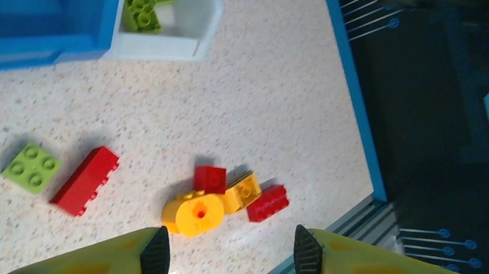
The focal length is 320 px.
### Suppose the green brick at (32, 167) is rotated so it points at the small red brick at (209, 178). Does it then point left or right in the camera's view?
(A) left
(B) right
B

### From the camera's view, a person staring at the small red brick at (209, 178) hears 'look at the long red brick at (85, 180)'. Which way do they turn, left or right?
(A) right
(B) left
B

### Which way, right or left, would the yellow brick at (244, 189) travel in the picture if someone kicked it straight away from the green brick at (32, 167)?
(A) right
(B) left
A

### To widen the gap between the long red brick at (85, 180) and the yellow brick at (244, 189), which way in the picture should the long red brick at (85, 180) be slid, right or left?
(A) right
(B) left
B

